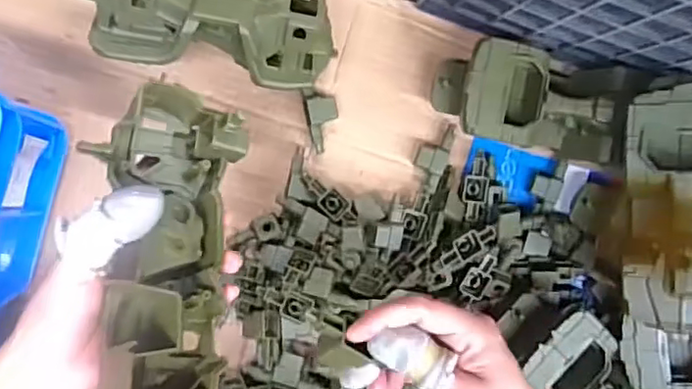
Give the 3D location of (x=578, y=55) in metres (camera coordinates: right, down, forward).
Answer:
(0.193, -0.116, 0.508)

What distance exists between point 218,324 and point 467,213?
23.0 cm

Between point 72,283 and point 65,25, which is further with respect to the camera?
point 65,25

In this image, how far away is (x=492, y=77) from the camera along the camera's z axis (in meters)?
0.463

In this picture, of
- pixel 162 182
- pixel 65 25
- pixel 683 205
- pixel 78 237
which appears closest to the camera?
pixel 78 237

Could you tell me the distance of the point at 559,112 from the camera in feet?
1.625

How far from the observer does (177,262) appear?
32.1 cm

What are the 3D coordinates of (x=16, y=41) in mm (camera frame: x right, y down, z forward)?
(-260, -121, 477)

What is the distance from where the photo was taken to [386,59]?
52.3 cm

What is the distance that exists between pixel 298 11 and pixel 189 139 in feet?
0.455

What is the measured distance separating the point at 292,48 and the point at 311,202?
0.123 meters

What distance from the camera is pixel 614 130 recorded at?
480mm

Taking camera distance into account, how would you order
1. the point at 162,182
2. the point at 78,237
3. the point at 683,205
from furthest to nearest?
the point at 683,205 → the point at 162,182 → the point at 78,237

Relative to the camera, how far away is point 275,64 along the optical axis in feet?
1.508

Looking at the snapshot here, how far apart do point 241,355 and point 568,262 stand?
286 mm

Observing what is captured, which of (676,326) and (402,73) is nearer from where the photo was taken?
(676,326)

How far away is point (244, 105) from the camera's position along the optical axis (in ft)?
1.635

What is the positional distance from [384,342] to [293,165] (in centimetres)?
22.6

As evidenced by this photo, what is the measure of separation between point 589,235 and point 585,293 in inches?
2.37

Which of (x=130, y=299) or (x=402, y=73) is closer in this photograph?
(x=130, y=299)

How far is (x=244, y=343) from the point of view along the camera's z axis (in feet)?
1.649

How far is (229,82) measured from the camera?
49.5cm

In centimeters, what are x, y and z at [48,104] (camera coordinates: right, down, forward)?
(-23.7, -7.2, 48.2)
